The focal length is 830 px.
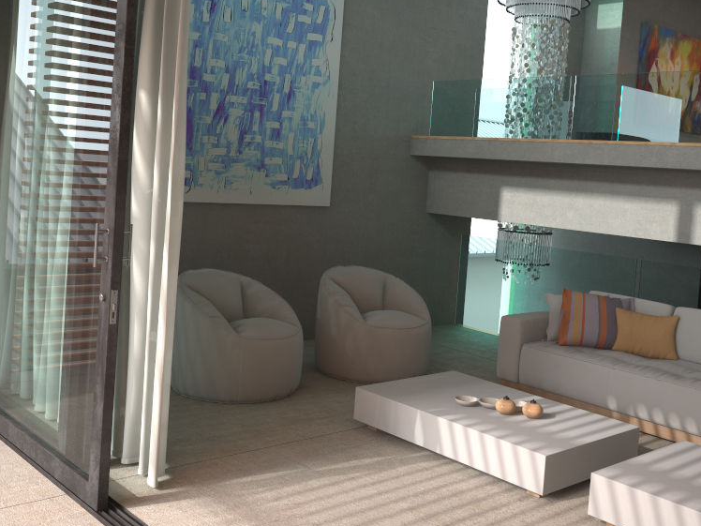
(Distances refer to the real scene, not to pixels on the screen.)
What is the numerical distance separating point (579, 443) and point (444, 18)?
5260 mm

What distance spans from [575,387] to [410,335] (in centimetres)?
128

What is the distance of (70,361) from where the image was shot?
4.05 metres

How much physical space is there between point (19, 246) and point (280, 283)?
10.1ft

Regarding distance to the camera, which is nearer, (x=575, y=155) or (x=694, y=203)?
(x=694, y=203)

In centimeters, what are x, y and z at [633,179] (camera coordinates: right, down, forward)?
(233, -68, 668)

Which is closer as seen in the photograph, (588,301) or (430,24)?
(588,301)

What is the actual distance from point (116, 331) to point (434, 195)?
202 inches

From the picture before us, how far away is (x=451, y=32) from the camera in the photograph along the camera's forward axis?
839 centimetres

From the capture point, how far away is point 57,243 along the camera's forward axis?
4.17 meters

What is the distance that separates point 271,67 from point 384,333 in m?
2.50

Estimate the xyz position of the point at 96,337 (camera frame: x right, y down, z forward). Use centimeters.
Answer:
(-114, 33, 383)

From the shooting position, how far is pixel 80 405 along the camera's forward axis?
398cm

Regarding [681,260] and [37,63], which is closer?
[37,63]

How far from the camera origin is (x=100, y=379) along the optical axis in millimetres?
3758

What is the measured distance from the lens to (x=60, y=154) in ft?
13.6

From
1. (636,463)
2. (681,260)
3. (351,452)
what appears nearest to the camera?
(636,463)

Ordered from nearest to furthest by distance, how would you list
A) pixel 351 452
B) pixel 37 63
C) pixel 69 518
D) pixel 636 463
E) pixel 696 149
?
pixel 69 518
pixel 636 463
pixel 37 63
pixel 351 452
pixel 696 149

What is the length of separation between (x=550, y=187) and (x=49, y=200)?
4515 millimetres

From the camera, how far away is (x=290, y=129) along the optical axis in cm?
721

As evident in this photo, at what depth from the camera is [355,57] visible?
762cm

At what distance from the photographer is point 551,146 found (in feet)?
22.7

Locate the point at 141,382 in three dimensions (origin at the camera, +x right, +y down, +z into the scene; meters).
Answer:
(-1.05, 0.60, 4.33)
